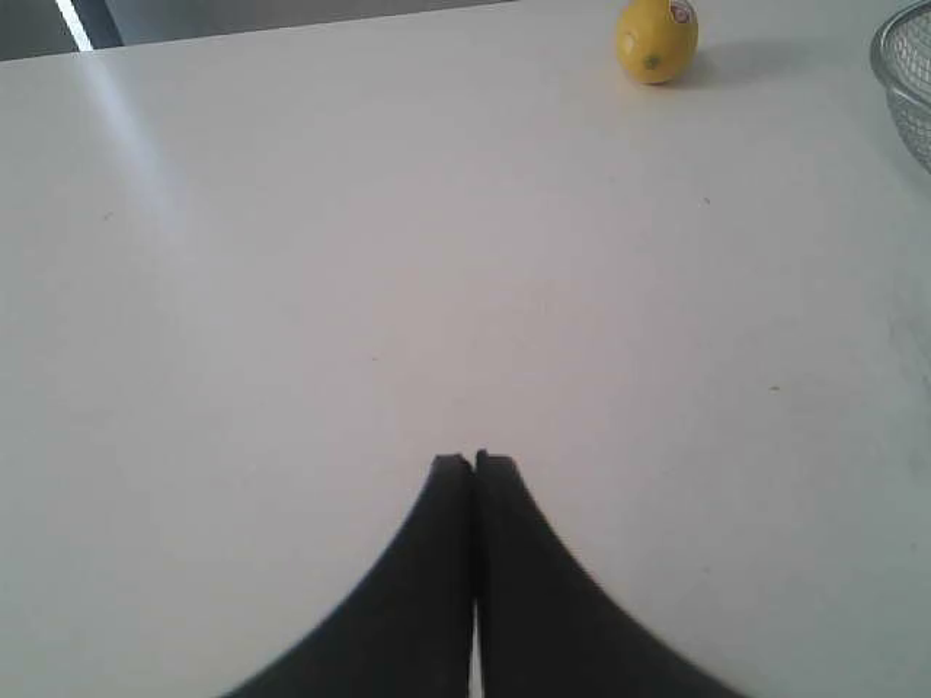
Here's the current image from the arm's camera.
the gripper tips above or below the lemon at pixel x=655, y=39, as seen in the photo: below
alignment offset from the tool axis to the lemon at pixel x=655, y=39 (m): 0.123 to the right; 0.076 up
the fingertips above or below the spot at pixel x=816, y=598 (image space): above
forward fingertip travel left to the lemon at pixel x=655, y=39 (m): 0.402
